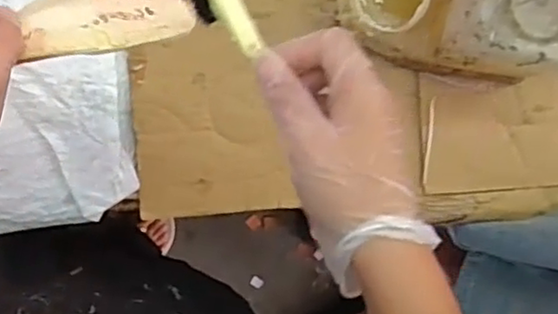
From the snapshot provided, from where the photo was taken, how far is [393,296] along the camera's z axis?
1.185ft

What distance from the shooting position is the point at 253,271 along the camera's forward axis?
1.439 meters

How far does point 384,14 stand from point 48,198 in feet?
1.228

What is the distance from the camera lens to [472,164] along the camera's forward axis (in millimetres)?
728

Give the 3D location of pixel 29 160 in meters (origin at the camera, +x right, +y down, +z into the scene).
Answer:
(-0.240, 0.004, 0.607)

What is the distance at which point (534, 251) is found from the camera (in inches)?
27.67

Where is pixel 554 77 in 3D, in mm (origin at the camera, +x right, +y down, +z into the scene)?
(281, -81, 740)

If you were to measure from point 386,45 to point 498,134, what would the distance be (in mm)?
159

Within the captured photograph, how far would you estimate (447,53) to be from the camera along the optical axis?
0.652 meters

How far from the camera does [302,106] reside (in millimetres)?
359

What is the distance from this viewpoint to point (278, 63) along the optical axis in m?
0.369

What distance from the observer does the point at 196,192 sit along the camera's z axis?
65.6 cm

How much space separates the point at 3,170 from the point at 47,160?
4.4 centimetres

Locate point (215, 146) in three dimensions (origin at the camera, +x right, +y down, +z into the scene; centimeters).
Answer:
(-6.6, -1.1, 66.0)

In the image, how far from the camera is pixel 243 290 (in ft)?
4.748
